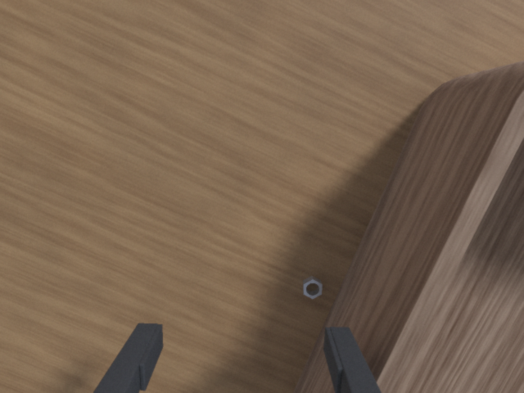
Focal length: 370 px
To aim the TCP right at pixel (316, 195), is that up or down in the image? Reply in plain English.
Up in the wrist-cam view.

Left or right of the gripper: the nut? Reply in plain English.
For the nut, it's right.

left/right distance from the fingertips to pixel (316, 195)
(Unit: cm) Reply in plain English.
Roughly 4 cm right.

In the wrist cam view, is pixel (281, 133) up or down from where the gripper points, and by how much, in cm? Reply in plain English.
Should be 8 cm up.

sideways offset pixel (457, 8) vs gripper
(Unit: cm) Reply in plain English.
10 cm right to line up with pixel (457, 8).

